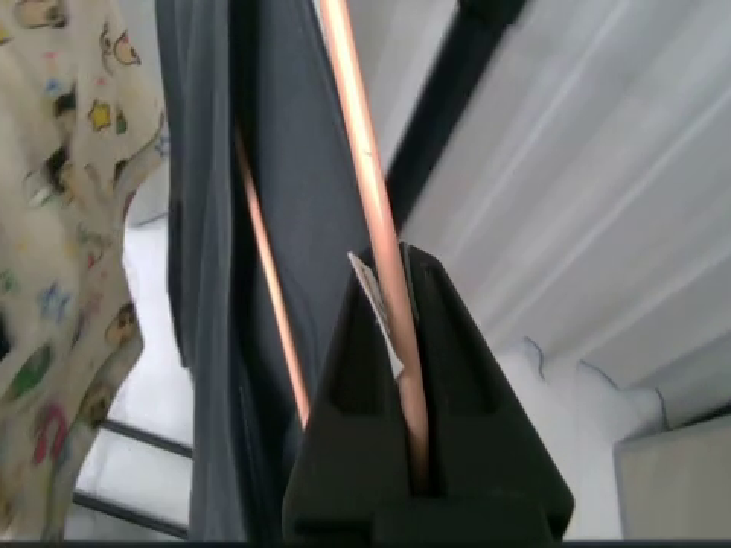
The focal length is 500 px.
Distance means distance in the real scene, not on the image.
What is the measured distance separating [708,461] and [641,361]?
33.2 cm

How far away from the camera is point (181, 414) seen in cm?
107.2

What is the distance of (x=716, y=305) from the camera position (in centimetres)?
111.8

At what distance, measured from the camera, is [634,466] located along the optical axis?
127.4 centimetres

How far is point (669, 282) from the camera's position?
1106 mm

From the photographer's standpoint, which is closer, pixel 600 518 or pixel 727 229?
pixel 727 229

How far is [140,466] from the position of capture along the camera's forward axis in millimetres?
993

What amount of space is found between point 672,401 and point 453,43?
5.295ft

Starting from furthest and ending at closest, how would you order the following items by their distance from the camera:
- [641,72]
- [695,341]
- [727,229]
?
[695,341] → [727,229] → [641,72]

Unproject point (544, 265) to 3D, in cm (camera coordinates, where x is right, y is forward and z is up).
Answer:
(41.5, 114.8, 2.0)

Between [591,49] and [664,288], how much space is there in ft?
2.093

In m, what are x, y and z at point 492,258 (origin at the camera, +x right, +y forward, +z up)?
(0.302, 1.177, 0.039)

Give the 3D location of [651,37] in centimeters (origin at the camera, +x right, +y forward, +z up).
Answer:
(40.8, 70.2, 33.9)

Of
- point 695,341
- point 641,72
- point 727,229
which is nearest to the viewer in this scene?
point 641,72

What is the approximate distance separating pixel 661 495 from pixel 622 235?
642 mm

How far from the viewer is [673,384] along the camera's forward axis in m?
1.436

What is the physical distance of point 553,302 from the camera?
49.43 inches

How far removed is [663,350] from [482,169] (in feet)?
2.534

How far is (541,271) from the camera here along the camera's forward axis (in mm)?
1165

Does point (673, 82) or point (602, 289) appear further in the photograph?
point (602, 289)

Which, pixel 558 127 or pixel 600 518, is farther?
pixel 600 518

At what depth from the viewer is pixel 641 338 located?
1.288 metres

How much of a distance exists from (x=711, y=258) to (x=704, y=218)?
0.124m
